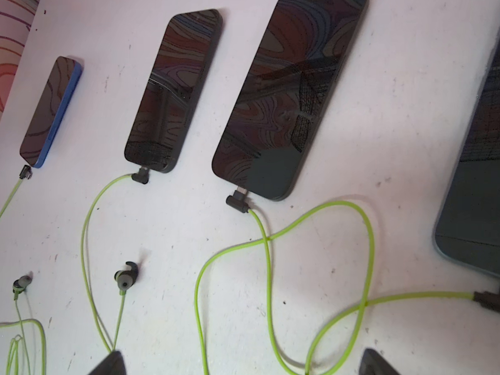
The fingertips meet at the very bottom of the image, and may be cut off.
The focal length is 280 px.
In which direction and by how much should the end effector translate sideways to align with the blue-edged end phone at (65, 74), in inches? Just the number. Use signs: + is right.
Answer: -9.9
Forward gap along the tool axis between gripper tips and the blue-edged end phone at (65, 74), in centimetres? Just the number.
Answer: 35.7
